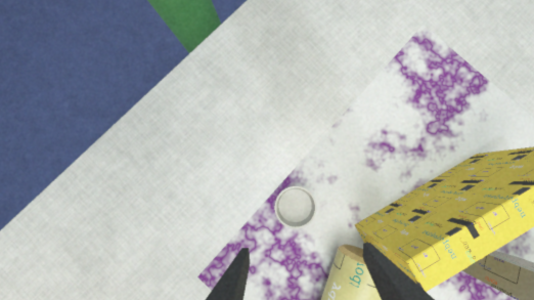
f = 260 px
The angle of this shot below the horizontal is 83°.
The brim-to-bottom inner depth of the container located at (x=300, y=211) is 2 cm.
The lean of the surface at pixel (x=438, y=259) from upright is 90°.
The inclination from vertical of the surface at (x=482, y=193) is 0°.
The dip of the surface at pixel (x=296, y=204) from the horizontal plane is 0°.
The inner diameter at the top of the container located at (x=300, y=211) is 4 cm.
